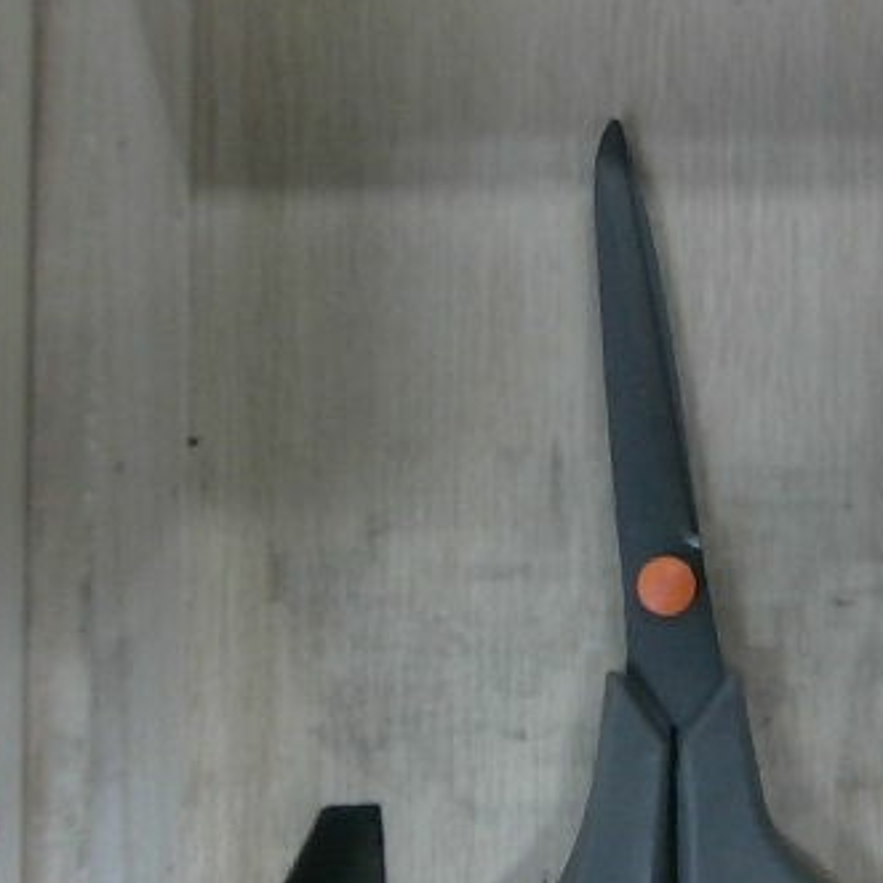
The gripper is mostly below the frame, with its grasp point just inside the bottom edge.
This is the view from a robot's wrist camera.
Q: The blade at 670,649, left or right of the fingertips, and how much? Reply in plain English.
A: Something like 2 mm left.
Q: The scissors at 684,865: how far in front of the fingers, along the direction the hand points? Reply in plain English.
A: 44 mm.
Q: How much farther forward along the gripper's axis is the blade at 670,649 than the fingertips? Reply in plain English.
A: The blade at 670,649 is 50 mm ahead.
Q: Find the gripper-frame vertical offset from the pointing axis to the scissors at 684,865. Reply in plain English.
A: You'd move 25 mm down.
